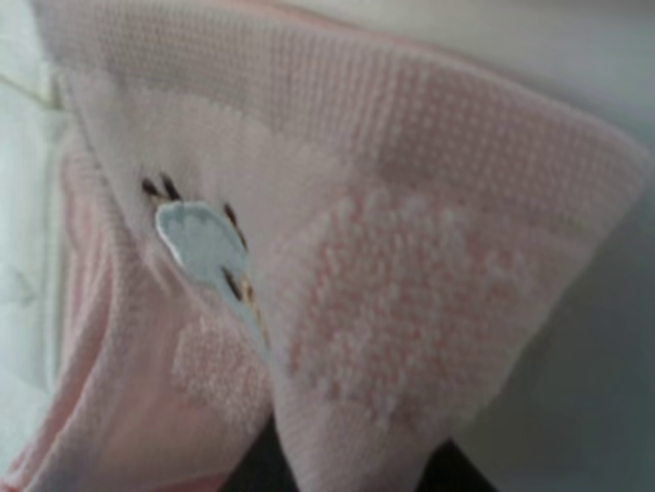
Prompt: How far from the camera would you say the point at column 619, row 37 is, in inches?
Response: 4.7 inches

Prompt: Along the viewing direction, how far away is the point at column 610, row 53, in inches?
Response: 4.8 inches

